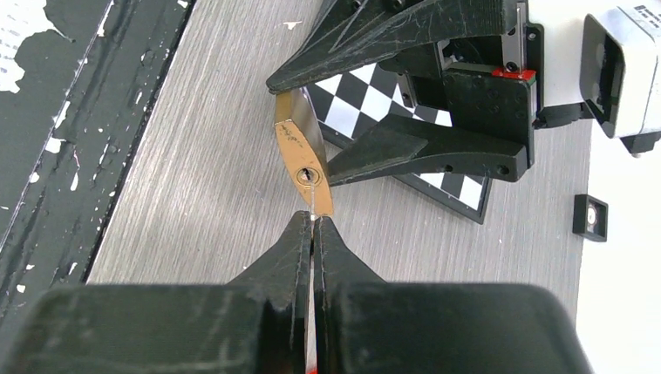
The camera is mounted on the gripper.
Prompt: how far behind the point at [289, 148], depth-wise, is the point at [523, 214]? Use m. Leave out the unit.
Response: 0.404

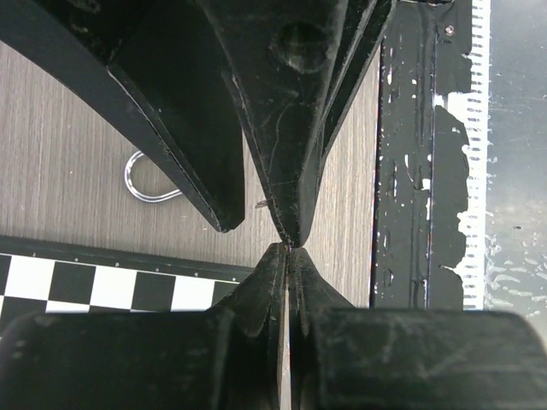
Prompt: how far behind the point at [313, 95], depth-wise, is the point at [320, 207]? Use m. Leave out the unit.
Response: 0.322

